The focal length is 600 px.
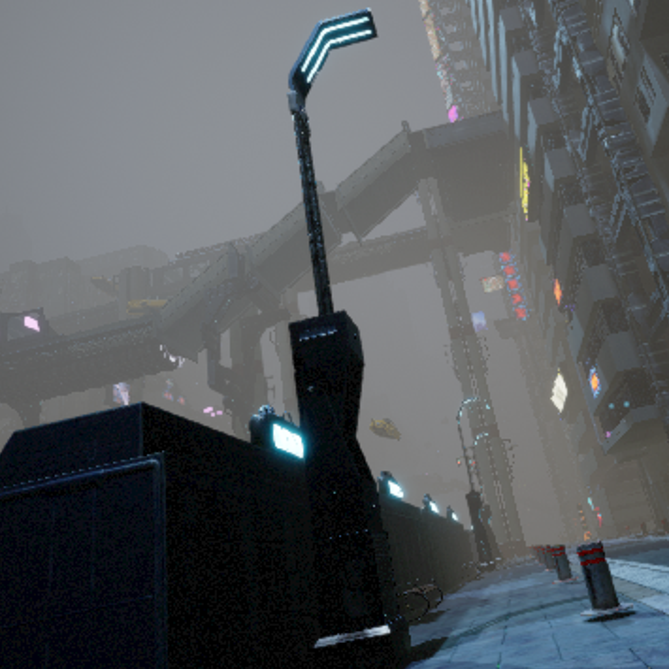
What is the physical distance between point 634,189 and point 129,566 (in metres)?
19.1

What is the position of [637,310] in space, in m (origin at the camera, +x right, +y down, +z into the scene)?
(11.52, -0.94, 21.37)

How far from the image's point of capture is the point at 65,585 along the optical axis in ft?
12.8

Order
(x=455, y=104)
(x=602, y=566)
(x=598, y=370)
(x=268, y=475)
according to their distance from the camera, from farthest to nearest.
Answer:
(x=455, y=104) > (x=598, y=370) > (x=268, y=475) > (x=602, y=566)

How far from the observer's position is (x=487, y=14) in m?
34.5

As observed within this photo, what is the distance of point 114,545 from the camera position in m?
3.89

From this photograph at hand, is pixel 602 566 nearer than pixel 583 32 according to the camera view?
Yes

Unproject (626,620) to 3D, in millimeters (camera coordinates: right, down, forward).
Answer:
(2357, 2293, 4661)

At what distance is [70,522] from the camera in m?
4.02

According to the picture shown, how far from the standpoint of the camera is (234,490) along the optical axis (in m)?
4.83

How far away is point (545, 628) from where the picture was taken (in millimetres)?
5257

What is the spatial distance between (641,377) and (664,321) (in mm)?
4120

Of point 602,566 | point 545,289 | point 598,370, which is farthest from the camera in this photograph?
point 545,289

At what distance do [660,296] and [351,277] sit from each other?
4640cm

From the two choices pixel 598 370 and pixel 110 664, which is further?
pixel 598 370

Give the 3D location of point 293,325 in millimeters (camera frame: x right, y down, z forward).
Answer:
(-356, -106, 5888)

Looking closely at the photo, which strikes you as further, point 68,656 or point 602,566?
point 602,566

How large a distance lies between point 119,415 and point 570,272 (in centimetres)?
2663

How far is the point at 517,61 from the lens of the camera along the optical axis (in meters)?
27.7

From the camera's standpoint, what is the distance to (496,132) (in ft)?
125

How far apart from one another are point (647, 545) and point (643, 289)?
31.0ft

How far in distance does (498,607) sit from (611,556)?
29.3ft

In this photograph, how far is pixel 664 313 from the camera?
1813 cm
